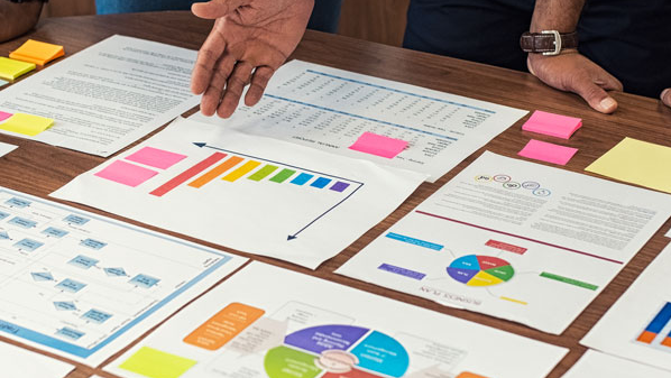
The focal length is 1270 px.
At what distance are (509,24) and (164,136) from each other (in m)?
0.55

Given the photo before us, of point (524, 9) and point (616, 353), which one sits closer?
point (616, 353)

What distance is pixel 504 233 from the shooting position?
1.13 metres

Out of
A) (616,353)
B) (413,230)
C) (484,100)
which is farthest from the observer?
(484,100)

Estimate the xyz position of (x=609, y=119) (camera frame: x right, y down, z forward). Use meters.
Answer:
(0.30, -0.08, 1.37)

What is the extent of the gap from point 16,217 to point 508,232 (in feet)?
1.47

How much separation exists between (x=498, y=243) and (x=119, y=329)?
0.34m

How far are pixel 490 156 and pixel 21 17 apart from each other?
671mm

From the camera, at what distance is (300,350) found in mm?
963

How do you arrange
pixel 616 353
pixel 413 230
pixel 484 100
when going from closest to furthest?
pixel 616 353 < pixel 413 230 < pixel 484 100

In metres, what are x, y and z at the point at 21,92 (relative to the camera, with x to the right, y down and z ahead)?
(-0.36, -0.11, 1.46)

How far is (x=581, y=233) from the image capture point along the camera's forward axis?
3.73 feet

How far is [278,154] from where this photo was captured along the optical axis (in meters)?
1.30

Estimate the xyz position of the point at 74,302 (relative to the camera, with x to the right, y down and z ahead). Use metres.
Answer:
(-0.21, 0.09, 1.04)

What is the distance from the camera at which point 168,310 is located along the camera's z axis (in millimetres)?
1021

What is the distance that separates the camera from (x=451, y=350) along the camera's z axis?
964 millimetres

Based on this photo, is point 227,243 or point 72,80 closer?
point 227,243

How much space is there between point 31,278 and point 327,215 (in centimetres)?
27

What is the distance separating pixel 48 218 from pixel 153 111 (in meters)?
0.26

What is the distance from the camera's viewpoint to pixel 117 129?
4.46 ft

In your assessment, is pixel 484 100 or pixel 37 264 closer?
pixel 37 264

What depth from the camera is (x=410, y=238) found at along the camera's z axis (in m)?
1.13

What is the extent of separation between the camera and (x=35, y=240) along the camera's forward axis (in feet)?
3.71
